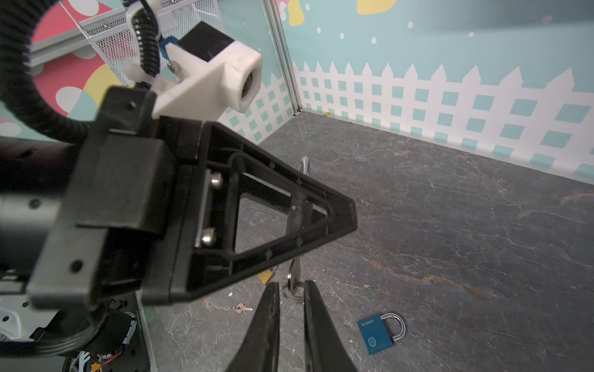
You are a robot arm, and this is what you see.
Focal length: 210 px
Suppose something hits the small metal key at column 240, row 307 on the side next to the blue padlock. Does the small metal key at column 240, row 307 move right or left in the image?
left

Starting above the blue padlock, does the gripper need to move right in the image to reach the small metal key at column 240, row 307?
no

